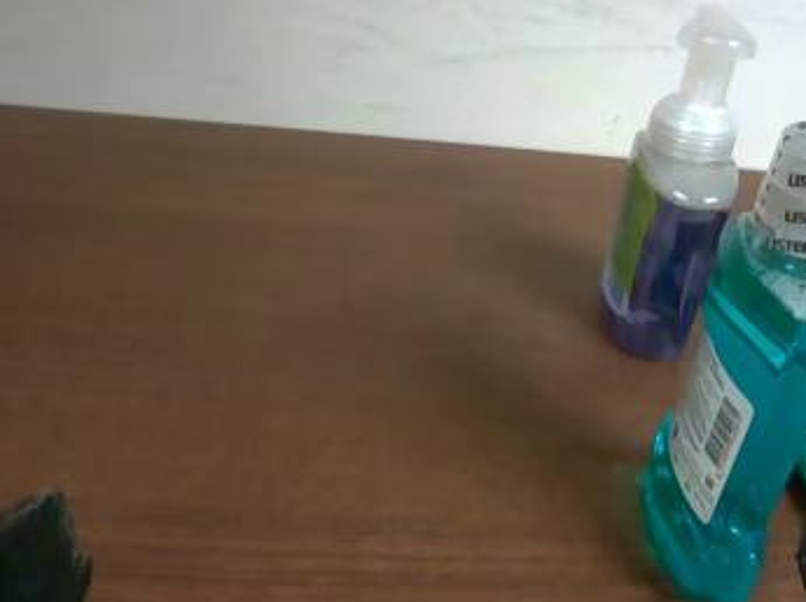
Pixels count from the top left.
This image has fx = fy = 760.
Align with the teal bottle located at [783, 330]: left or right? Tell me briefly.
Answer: With the gripper as reference, the teal bottle located at [783, 330] sits to the right.
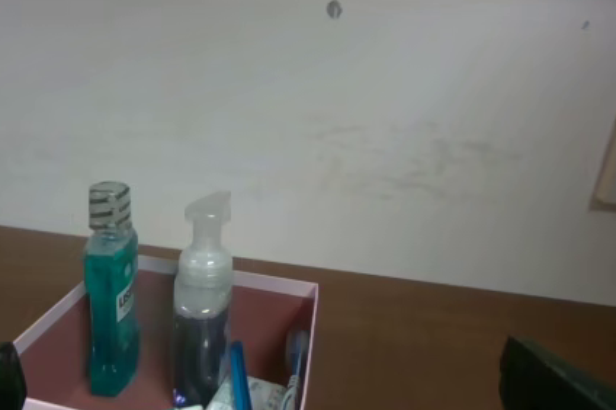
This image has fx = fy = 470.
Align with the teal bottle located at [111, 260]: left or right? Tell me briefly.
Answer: With the gripper as reference, the teal bottle located at [111, 260] sits to the left.
